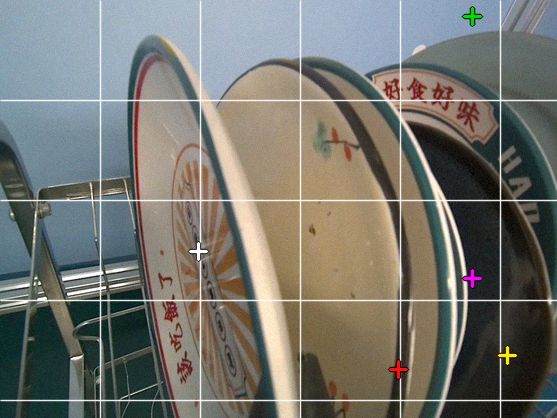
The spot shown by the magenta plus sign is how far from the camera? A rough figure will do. 13 cm
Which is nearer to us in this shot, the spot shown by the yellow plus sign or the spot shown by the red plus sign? the spot shown by the red plus sign
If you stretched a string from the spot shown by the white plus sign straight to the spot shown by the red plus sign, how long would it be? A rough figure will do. 11 cm
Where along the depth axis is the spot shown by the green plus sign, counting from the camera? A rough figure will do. 47 cm
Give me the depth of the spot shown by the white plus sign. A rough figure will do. 16 cm
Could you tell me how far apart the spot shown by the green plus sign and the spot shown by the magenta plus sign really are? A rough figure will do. 50 cm
